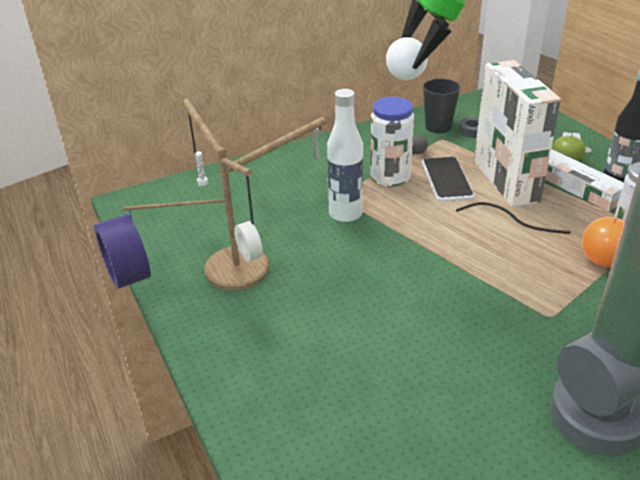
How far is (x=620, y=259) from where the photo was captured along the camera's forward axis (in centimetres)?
70.5

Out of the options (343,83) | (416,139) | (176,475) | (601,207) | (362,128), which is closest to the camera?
(601,207)

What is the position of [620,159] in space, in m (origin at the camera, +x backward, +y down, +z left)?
(-1.219, -0.142, -0.531)

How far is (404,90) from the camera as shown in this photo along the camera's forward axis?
1.70 meters

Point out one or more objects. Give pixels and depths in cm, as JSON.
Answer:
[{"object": "box", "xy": [583, 181], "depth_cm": 123.5}]

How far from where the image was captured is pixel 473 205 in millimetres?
1240

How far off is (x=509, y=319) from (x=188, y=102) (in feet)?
1.92

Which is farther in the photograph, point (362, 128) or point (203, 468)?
point (203, 468)

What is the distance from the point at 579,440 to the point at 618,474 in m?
0.05

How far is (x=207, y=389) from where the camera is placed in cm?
92.3

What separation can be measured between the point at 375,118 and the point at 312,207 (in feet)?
0.64

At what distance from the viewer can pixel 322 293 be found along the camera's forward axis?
107.0cm

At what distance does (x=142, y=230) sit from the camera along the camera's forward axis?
47.95 inches

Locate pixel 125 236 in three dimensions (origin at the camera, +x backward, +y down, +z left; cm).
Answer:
(-94.9, -0.5, 26.7)

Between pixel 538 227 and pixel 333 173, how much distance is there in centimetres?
36.2

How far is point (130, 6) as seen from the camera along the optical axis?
1.29 metres

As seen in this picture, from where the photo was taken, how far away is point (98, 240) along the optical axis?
100.5 cm

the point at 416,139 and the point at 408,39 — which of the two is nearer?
the point at 408,39
